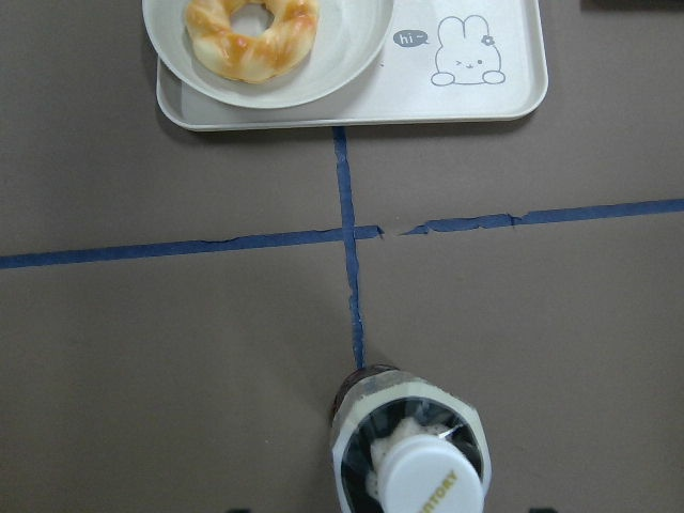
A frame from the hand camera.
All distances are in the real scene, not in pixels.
Between point <220, 280> and point <605, 301>, the distance is 0.288 m.
The estimated depth of point <605, 301> from the camera is 0.368 m.
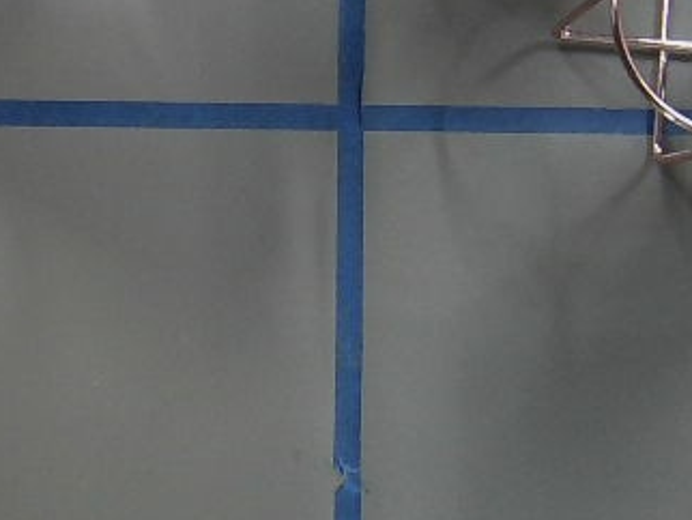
Between point <392, 117> and point <422, 286>, the distance is 0.065 m.
The estimated depth of point <422, 443> from the camera is 0.380 m.
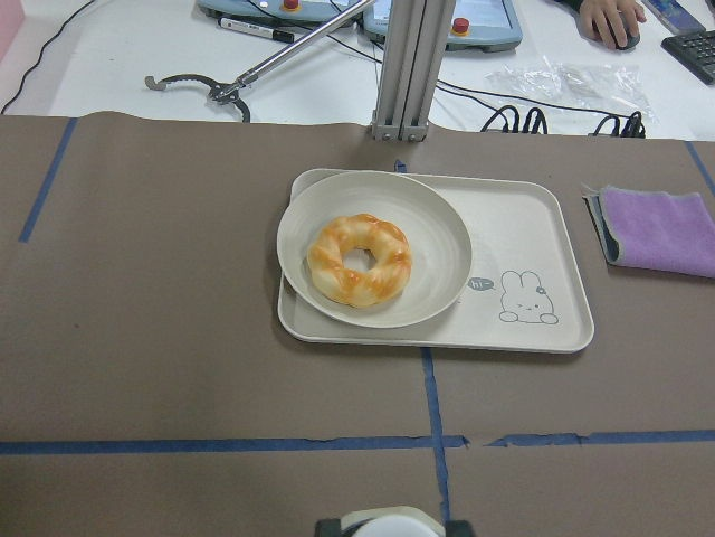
Between point <645, 46> and point <668, 120>, the distance is 0.239 m.
The estimated depth of point <148, 411> from the camera is 0.431 m.
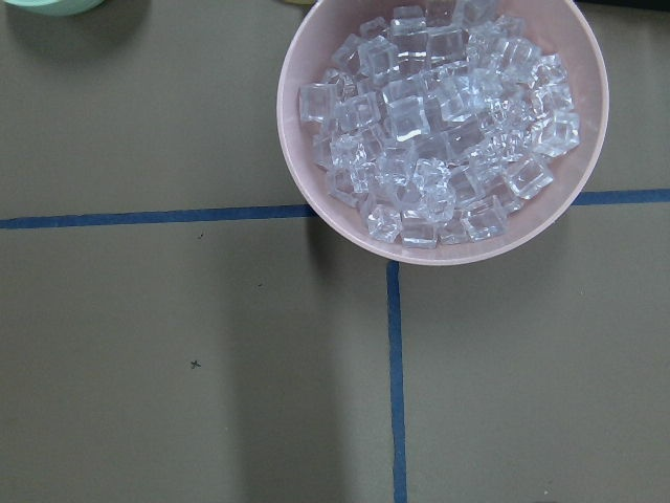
Between point <165, 48> and point <540, 141>, the distance is 0.317 m.
The estimated depth of point <165, 48> from the camera is 0.419 m.
